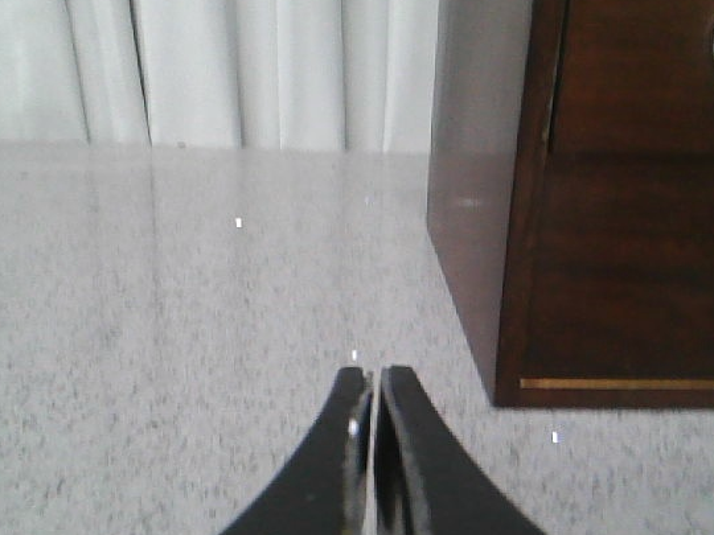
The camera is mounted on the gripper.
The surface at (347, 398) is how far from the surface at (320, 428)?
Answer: 0.4 in
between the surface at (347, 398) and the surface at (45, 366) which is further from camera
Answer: the surface at (45, 366)
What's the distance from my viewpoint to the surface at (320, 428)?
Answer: 3.6 in
